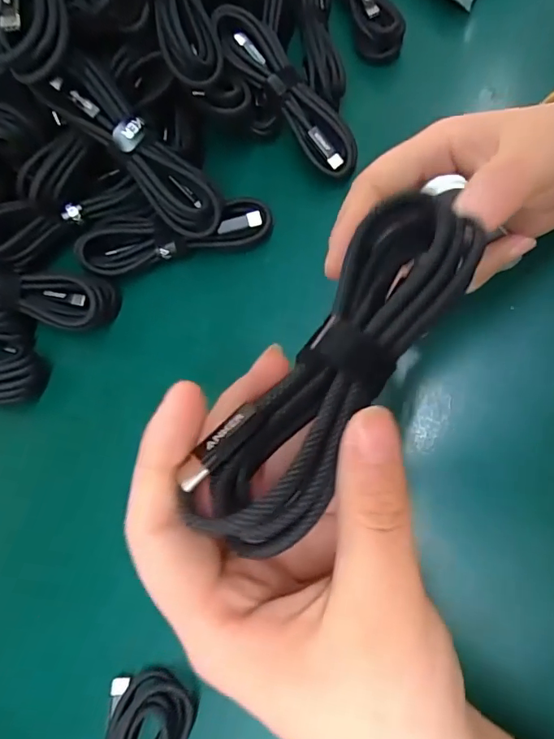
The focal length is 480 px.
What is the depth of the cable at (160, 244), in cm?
28.9
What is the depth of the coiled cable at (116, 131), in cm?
25.9
